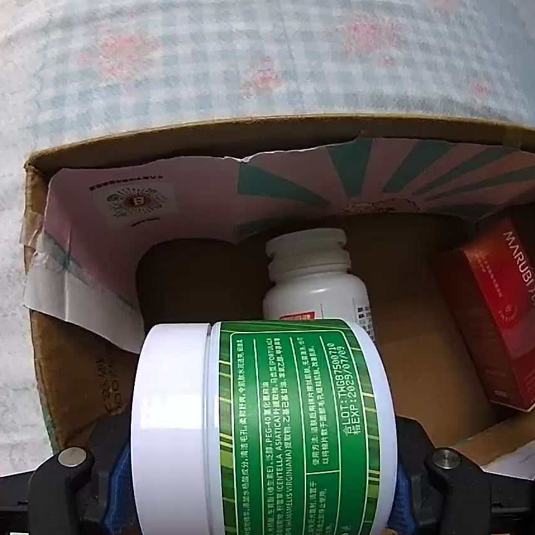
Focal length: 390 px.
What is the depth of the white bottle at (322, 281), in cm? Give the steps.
Actual size ~ 4.2 cm
Edges: (270, 279), (365, 284)
Size in the image = sqrt((365 - 270)**2 + (284 - 279)**2) = 95 px
Distance = focal length * actual size / size in the image = 390 * 4.2 / 95 = 17.2 cm
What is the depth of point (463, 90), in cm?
23.1
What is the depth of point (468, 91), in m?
0.232
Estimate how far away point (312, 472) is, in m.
0.075
